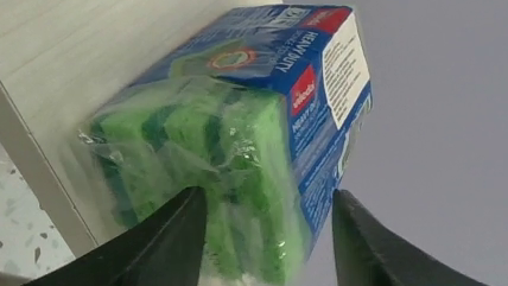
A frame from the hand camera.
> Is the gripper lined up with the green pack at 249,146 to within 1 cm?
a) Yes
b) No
b
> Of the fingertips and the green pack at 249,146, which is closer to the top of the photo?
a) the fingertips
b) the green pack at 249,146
b
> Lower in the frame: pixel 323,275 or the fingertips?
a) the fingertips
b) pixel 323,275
b
